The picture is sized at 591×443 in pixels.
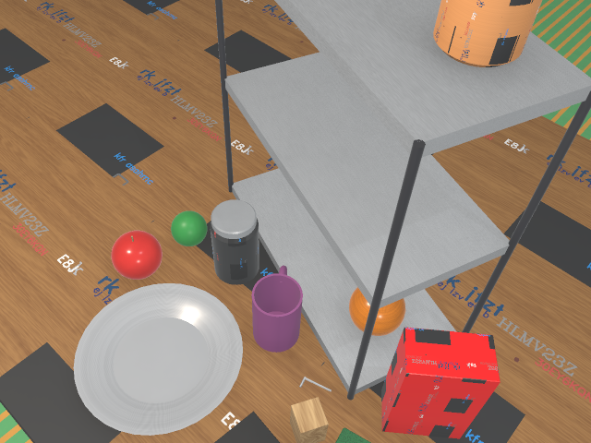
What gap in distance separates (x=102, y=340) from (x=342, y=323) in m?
0.34

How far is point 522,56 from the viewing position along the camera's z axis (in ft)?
1.68

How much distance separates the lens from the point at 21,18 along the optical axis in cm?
133.5

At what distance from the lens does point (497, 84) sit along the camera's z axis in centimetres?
48.6

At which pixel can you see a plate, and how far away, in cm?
(158, 359), 80.8 cm

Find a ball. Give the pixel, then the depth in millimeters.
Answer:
(188, 228), 898 millimeters

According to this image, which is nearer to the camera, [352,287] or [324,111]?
[324,111]

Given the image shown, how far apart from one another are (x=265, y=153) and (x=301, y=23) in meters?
0.54

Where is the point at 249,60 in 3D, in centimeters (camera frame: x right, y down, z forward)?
(-9.9, -34.9, 126.7)

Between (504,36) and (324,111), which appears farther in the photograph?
(324,111)

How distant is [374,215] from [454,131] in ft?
0.81

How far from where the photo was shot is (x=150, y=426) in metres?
0.73

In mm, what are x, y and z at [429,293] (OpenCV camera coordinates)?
(207, 110, 900)

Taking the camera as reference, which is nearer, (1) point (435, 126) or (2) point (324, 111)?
(1) point (435, 126)

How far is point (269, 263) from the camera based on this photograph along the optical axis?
924 mm

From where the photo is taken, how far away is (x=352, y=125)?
0.78 meters

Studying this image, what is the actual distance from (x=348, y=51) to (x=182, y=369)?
0.50m

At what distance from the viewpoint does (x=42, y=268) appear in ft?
2.96

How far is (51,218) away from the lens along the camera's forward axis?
3.167ft
